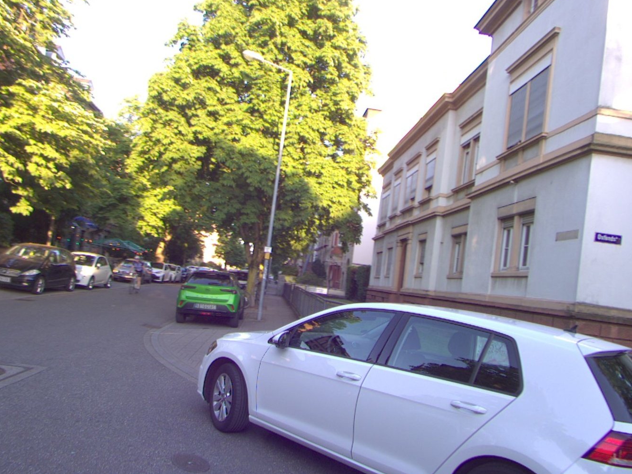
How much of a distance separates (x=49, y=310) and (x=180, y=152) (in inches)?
287

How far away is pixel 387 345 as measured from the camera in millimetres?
3456

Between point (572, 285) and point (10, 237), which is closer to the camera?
point (572, 285)

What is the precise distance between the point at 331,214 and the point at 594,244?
11.8m

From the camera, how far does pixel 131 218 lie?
34.4 metres

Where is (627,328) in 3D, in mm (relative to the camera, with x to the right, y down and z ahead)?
(6602, 1879, 10268)

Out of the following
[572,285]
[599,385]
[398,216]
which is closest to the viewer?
[599,385]

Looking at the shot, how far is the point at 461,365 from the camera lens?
4.05 metres

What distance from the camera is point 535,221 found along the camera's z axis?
12420 mm

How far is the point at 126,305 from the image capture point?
15.7 m

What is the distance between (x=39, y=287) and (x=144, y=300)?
425cm

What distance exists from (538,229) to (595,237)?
1.83 m

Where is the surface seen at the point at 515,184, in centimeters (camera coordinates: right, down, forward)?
(561, -140, 1369)

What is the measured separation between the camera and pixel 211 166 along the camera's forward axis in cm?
2210

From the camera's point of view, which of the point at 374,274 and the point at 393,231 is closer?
the point at 393,231

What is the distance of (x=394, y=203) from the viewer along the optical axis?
28830mm

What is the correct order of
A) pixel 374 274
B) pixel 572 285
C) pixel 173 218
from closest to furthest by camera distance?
pixel 572 285 → pixel 374 274 → pixel 173 218

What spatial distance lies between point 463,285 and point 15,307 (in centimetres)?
1353

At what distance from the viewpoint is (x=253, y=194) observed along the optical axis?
706 inches

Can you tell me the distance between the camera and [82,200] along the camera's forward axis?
1036 inches

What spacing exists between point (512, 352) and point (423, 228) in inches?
783

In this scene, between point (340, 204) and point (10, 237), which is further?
point (10, 237)

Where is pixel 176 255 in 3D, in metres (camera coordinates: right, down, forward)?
(-17.74, 2.23, 58.82)
